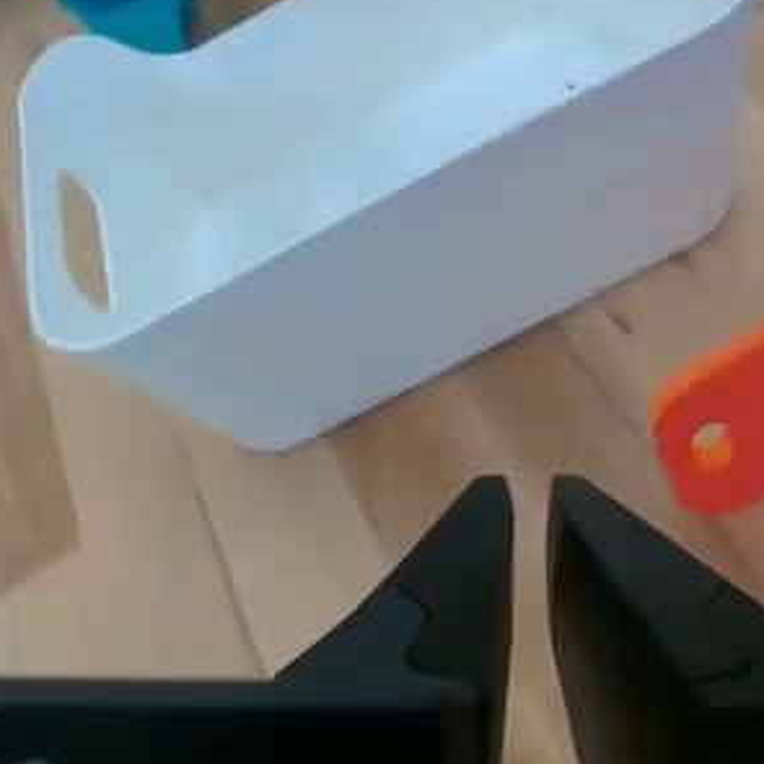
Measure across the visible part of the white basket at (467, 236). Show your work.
Actual size ≈ 18.5 cm
Edge pixels: (27, 298), (750, 36)
Size in pixels = sqrt((750 - 27)^2 + (298 - 36)^2) = 769 px
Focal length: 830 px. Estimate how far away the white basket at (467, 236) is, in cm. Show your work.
Distance = focal length * actual size / size in pixels = 830 * 18.5 / 769 = 20.0 cm
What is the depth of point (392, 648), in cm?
6.2
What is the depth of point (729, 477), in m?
0.169
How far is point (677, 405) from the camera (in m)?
0.174
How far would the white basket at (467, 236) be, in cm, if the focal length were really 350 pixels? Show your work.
Distance = focal length * actual size / size in pixels = 350 * 18.5 / 769 = 8.4 cm
